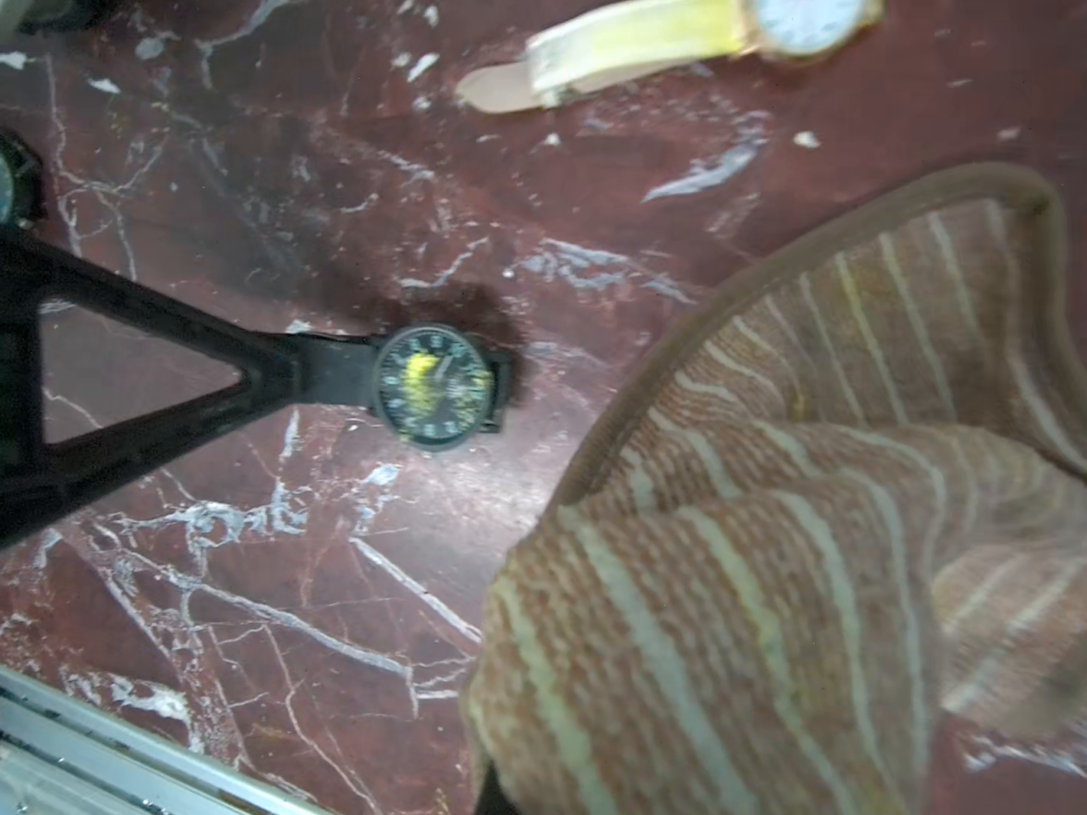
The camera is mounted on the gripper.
The estimate for the length of the cream strap is 85 millimeters.
